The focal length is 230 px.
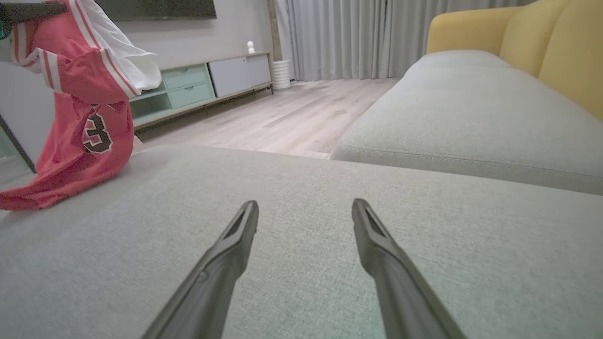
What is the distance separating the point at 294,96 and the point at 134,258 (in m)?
2.803

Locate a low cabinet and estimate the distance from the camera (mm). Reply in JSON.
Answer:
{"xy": [212, 85], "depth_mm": 2226}

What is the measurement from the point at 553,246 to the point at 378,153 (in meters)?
0.326

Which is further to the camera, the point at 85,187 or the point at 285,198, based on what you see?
the point at 85,187

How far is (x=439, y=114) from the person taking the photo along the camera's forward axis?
1.673 ft

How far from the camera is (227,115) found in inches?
92.63

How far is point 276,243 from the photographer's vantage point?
199 mm

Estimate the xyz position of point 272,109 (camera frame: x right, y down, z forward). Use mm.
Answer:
(-293, -787, 2328)

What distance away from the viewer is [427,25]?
2763 mm

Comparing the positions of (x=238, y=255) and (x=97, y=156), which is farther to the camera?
(x=97, y=156)

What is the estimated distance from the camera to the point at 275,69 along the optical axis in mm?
3094

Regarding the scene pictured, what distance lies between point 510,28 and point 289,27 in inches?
115.02

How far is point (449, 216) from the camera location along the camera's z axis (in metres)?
0.207

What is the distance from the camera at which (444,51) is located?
2098 millimetres

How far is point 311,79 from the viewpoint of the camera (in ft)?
12.475

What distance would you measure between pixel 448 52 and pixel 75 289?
2.542 m

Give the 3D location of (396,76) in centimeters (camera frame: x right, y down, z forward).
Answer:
(132.2, -156.2, 319.7)

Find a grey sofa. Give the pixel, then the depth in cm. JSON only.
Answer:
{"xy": [471, 117], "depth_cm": 47.7}

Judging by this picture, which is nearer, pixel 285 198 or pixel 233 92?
pixel 285 198
